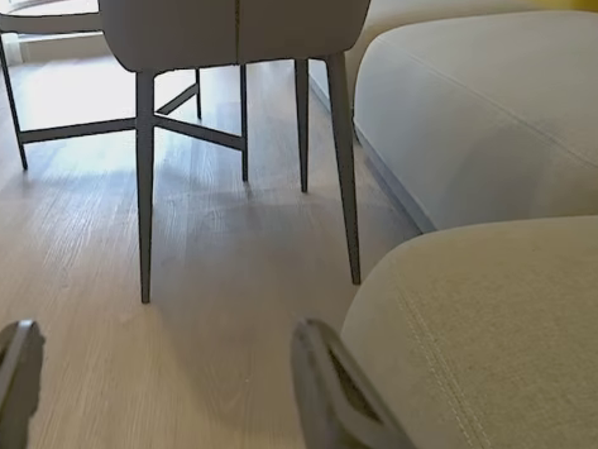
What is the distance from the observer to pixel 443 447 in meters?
0.381

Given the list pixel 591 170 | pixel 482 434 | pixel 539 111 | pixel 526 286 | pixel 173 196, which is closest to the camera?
pixel 482 434

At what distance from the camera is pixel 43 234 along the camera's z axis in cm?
140.1

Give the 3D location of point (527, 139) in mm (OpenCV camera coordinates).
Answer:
(280, -106, 866)

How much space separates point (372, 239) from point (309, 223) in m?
0.158

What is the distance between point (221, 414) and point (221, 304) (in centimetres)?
28.9

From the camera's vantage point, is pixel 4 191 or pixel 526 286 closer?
pixel 526 286

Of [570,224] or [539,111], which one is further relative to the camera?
[539,111]

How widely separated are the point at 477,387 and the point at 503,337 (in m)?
0.044

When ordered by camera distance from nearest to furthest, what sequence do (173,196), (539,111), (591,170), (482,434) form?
(482,434) < (591,170) < (539,111) < (173,196)

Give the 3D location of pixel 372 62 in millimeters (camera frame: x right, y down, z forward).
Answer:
(171, -396, 1611)

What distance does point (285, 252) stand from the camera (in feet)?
4.243

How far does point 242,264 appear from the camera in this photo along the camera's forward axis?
1246 mm

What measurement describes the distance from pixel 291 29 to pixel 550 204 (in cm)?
44.1

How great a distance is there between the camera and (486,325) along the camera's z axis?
437 mm

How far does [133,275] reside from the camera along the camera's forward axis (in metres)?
1.216

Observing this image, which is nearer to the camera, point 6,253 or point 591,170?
point 591,170

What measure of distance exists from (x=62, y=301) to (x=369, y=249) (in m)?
0.611

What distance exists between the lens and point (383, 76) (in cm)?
148.5

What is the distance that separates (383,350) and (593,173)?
15.55 inches

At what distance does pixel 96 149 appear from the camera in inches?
78.20

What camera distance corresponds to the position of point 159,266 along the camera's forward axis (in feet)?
4.079

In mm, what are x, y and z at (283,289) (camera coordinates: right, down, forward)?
(-30, 119, 1159)
